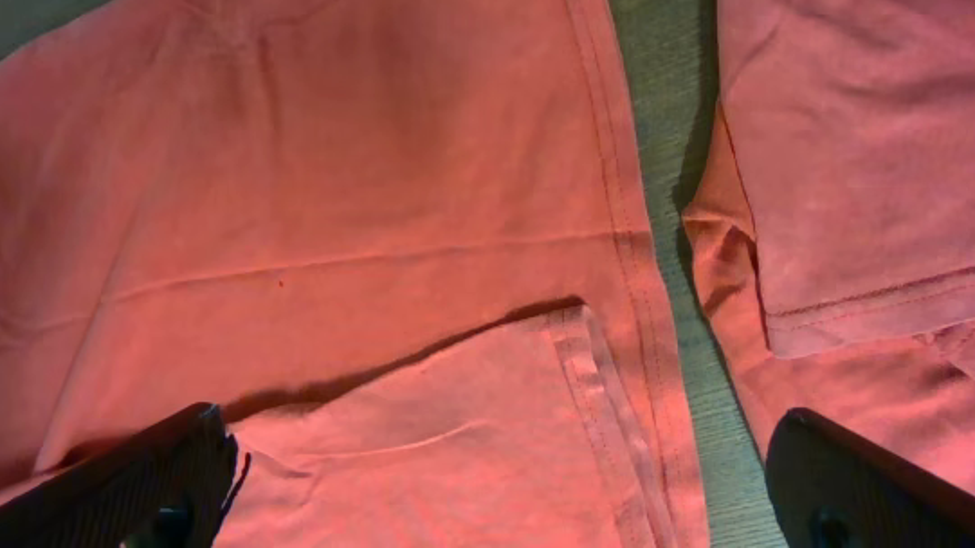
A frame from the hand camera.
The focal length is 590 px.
**Question:** distance from camera to the red cloth at (291, 170)?
a: 0.263 metres
b: 0.406 metres
**Answer:** a: 0.263 metres

**Question:** Tell me the sideways offset of the red cloth at (291, 170) relative to the end effector.
a: right by 0.095 metres
b: left by 0.095 metres
**Answer:** b: left by 0.095 metres

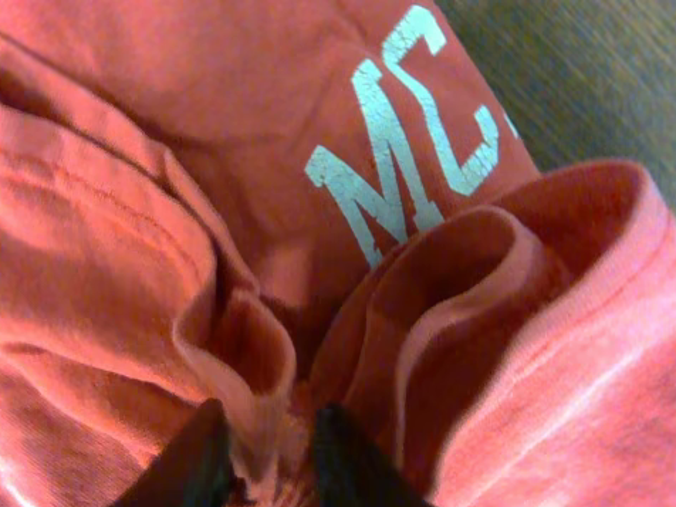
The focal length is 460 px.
**Question:** distance from camera to the red cloth at (98, 257)?
a: 0.118 metres
b: 0.072 metres
**Answer:** a: 0.118 metres

**Question:** Tell me the sideways offset of the red cloth at (98, 257) relative to the end effector.
a: right by 0.044 metres
b: left by 0.044 metres
**Answer:** b: left by 0.044 metres

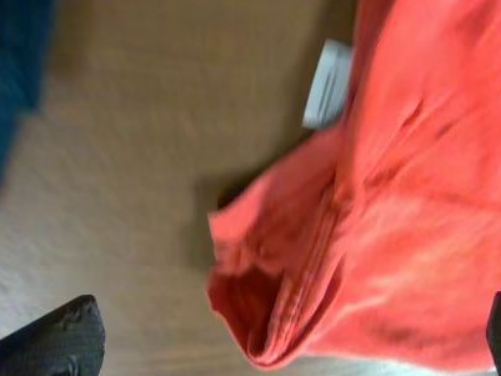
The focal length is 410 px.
**Question:** distance from camera to the white tag at (331, 76)?
a: 0.177 metres
b: 0.100 metres
c: 0.314 metres
**Answer:** a: 0.177 metres

**Question:** Tell me the sideways offset of the white tag at (331, 76) relative to the end effector.
**Answer:** Right by 0.015 metres.

